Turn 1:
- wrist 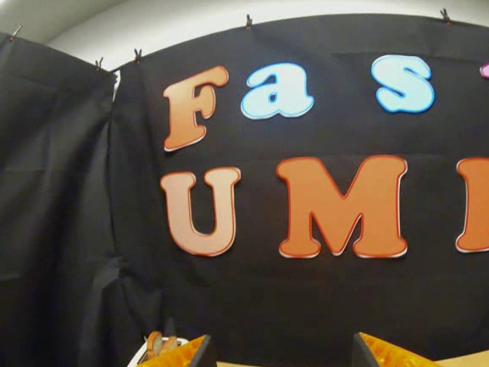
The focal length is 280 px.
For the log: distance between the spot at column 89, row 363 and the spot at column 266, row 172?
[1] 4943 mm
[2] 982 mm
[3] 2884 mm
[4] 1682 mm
[2] 982 mm
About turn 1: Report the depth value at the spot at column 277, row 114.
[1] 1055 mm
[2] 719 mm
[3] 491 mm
[2] 719 mm
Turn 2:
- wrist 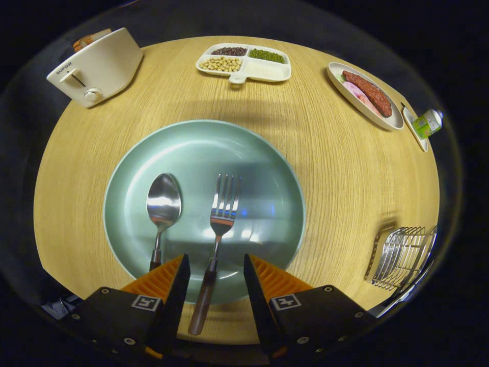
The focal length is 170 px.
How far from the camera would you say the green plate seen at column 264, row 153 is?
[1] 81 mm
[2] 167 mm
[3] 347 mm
[2] 167 mm
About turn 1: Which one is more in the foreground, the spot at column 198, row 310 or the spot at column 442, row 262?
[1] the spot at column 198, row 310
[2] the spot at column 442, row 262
[2] the spot at column 442, row 262
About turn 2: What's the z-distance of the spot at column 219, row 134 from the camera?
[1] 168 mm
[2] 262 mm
[1] 168 mm
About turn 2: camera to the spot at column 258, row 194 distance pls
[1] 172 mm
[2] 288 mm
[1] 172 mm
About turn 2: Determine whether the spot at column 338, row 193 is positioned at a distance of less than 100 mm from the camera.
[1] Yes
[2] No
[2] No
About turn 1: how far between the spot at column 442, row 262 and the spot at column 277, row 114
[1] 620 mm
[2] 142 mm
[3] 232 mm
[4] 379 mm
[1] 620 mm
